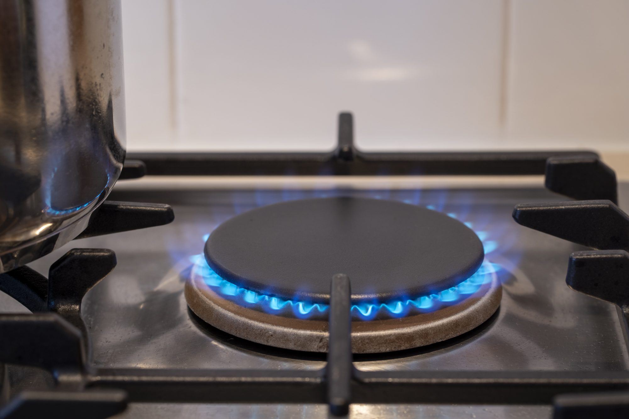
Set the gripper width for the black grate prong located at x=126, y=217: how wide is it?
0.4 inches.

What length does the burner ring located at x=360, y=329 have?
(A) 0.4 inches (B) 1.7 inches (C) 0.8 inches (D) 3.5 inches
D

distance from the black burner cap located at x=344, y=248 to the black grate prong located at x=126, y=217?
(A) 3.1 inches (B) 13.5 inches (C) 6.4 inches (D) 1.5 inches
A

How long is the black burner cap located at x=344, y=248 in reality?
(A) 5.4 inches (B) 3.7 inches
B

